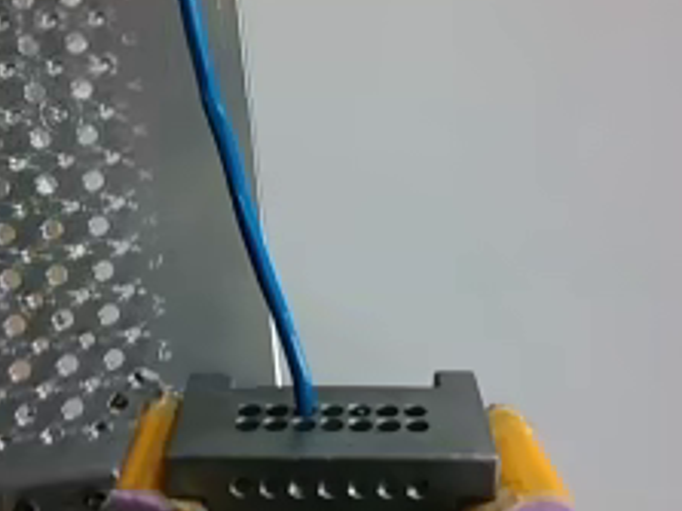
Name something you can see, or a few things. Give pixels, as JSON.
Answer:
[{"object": "black connector", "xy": [328, 439]}]

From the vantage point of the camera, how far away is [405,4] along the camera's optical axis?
44.1 cm

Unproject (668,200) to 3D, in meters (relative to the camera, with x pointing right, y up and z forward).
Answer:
(0.165, 0.027, 0.470)

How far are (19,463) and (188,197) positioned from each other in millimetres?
139

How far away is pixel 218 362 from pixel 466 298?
125 mm

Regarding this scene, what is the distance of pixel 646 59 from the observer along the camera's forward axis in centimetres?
46.8

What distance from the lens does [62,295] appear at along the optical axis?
405 mm

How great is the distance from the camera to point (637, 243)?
46.6cm

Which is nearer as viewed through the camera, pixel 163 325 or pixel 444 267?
pixel 163 325

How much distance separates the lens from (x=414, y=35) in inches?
17.39

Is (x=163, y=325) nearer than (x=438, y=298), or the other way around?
(x=163, y=325)

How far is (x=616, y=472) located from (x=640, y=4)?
0.234 metres

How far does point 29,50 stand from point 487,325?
247mm

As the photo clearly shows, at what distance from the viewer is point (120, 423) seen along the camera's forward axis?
409 millimetres

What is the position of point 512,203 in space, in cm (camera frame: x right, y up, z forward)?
(8.4, 2.5, 45.2)

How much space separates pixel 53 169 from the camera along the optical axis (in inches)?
15.96

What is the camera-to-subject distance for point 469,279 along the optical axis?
17.70 inches
